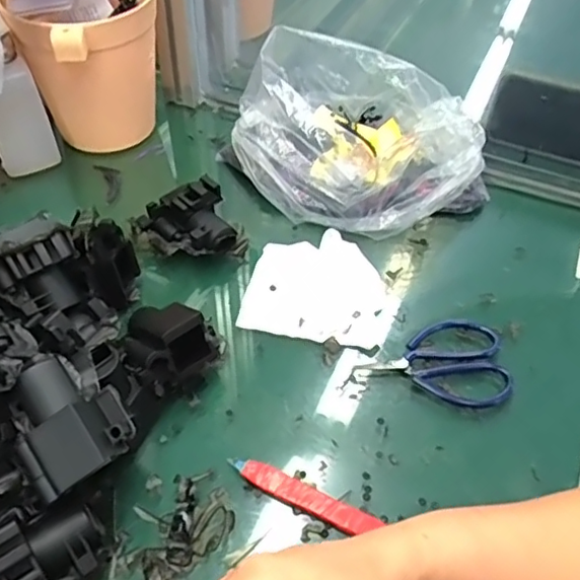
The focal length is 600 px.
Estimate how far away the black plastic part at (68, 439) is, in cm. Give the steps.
Opposite edges: (28, 369), (96, 471)
Physical span ~ 7.1 cm
Span in pixels = sqrt((96 - 28)**2 + (471 - 369)**2) = 123 px
Distance = focal length * physical span / span in pixels = 600 * 7.1 / 123 = 34.6 cm
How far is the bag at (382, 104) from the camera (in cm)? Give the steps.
Opposite edges: (232, 131), (484, 131)
Physical span ~ 22.9 cm
Span in pixels = 484 - 232 = 252 px
Distance = focal length * physical span / span in pixels = 600 * 22.9 / 252 = 54.5 cm
